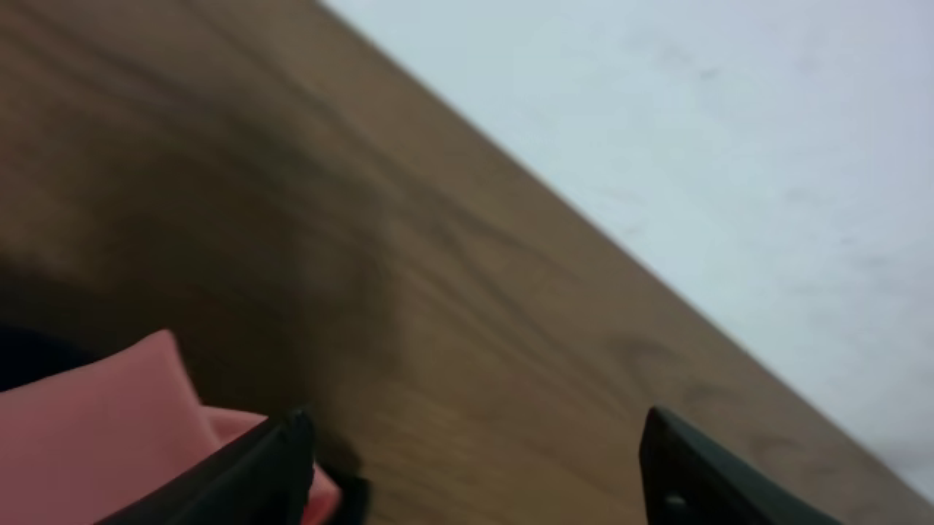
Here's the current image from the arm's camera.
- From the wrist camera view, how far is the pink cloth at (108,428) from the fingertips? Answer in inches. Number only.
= 5.7
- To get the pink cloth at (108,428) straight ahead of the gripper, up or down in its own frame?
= down
